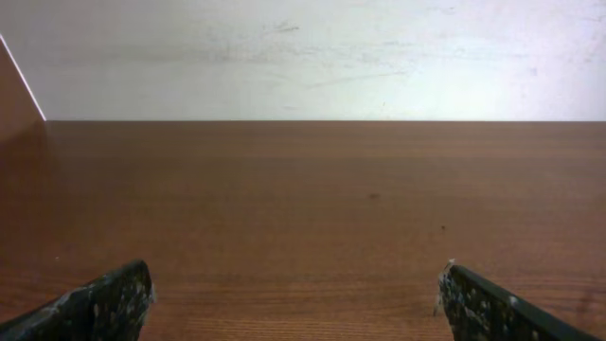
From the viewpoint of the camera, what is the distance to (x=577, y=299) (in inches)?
10.61

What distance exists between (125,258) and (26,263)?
0.319ft

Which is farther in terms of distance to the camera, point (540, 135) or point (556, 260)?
point (540, 135)

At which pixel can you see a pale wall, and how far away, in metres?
(303,57), 0.556 metres

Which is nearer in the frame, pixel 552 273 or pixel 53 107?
pixel 552 273

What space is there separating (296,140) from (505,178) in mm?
324

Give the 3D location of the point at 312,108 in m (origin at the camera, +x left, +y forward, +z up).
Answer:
(-0.018, 0.605, 0.123)

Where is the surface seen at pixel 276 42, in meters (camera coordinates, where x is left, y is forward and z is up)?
(0.047, 0.544, 0.229)

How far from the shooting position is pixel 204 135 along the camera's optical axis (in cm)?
56.2

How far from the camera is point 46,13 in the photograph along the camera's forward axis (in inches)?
20.89

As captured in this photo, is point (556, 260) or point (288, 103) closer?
point (556, 260)

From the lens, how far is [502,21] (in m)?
0.516

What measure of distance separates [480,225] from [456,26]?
1.181 feet

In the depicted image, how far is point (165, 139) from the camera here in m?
0.547

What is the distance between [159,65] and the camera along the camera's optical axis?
571 millimetres

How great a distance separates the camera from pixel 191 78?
0.580m

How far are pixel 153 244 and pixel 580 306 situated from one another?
0.408 meters

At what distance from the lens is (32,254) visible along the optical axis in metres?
0.318
